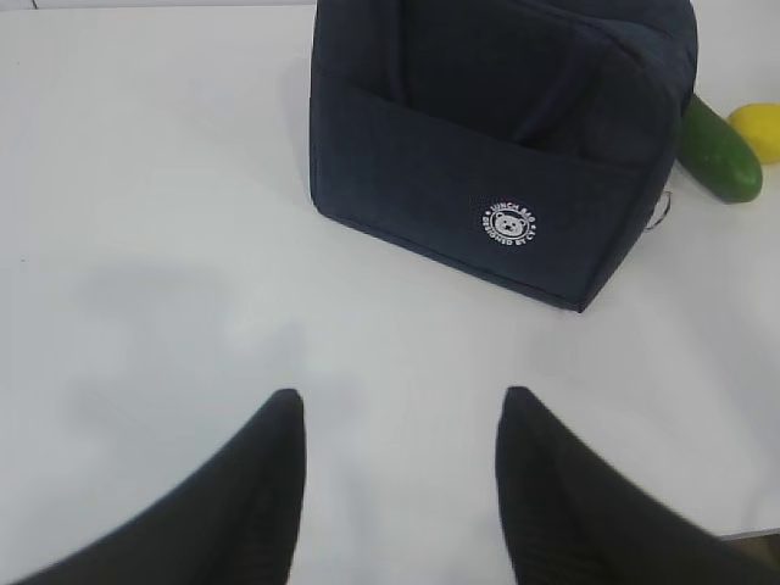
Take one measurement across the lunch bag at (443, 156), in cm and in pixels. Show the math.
Actual size: about 23.2 cm
Edge pixels: (310, 156), (677, 156)
Size in the image = 677 - 310 = 367 px
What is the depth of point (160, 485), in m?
0.333
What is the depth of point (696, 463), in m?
0.361
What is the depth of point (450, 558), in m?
0.321
